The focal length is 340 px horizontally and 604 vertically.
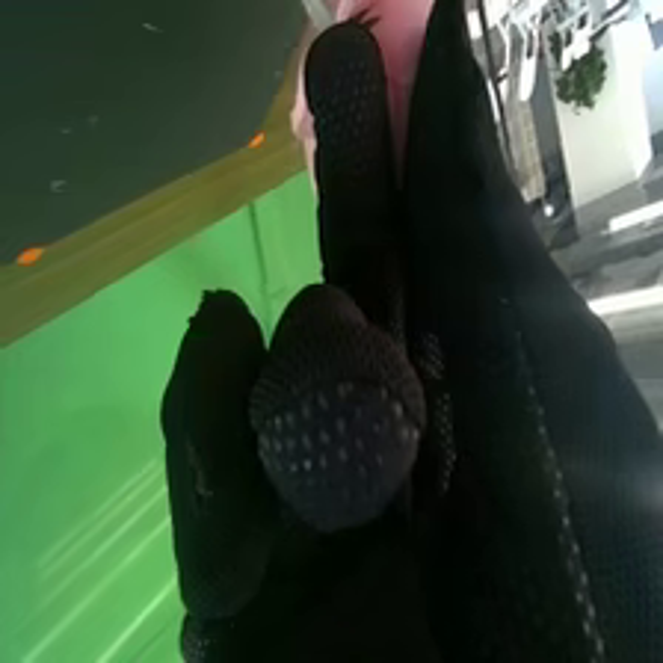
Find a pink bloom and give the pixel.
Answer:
[398,60]

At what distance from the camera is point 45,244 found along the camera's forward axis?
0.193 metres
